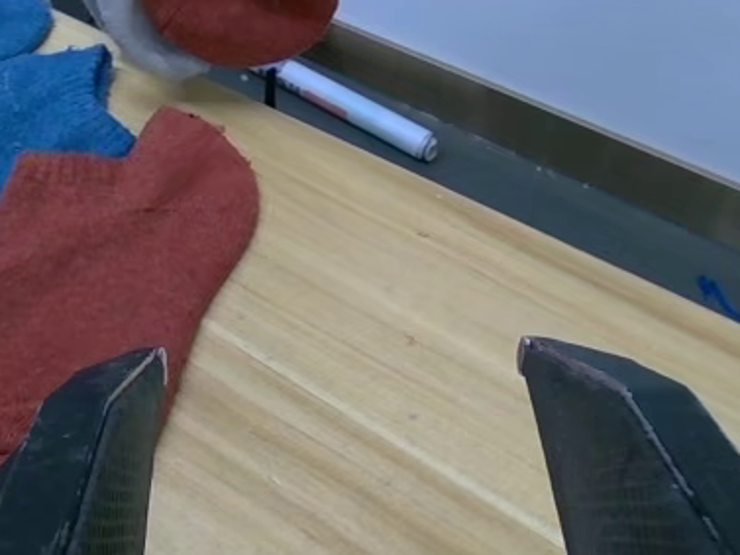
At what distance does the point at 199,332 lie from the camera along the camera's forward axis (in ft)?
0.848

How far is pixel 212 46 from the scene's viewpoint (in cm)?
29.6

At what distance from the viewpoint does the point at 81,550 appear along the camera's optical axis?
6.1 centimetres

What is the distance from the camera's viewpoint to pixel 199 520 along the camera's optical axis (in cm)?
22.0

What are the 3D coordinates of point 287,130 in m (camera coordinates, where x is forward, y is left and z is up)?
(0.320, 0.035, 0.061)

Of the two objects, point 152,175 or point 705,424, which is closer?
point 705,424

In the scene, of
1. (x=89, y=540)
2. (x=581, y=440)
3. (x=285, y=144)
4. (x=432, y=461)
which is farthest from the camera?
(x=285, y=144)

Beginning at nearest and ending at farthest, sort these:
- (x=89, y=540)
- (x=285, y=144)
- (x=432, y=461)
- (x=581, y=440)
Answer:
(x=89, y=540), (x=581, y=440), (x=432, y=461), (x=285, y=144)

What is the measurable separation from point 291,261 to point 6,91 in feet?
0.492

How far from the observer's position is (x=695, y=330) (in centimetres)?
27.0

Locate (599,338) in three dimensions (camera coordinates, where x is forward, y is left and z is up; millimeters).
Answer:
(266, -76, -21)

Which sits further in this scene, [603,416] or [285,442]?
[285,442]

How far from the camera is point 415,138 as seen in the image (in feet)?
4.058

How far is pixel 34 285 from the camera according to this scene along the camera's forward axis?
0.250 metres

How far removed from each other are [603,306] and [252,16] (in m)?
0.167

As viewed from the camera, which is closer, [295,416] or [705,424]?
[705,424]

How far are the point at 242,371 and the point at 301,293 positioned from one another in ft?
0.122

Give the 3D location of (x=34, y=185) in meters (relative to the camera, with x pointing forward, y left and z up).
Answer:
(0.269, 0.123, 0.034)

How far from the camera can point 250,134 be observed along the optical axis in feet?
1.040

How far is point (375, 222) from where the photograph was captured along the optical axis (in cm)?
29.3

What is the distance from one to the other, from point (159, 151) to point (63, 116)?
0.172 feet

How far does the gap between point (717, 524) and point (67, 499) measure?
0.175 feet

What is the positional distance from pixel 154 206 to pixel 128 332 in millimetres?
53
